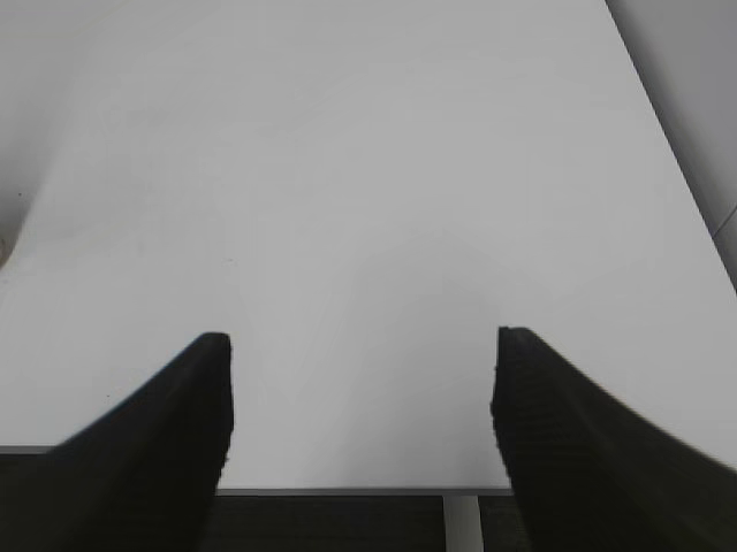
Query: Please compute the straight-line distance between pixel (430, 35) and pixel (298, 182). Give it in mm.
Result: 242
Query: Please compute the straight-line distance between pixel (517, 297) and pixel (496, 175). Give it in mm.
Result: 120
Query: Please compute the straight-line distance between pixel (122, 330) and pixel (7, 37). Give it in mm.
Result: 403
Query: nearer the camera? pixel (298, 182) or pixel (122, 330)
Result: pixel (122, 330)
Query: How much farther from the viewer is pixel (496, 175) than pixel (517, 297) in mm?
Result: 70
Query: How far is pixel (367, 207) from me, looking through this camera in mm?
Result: 456
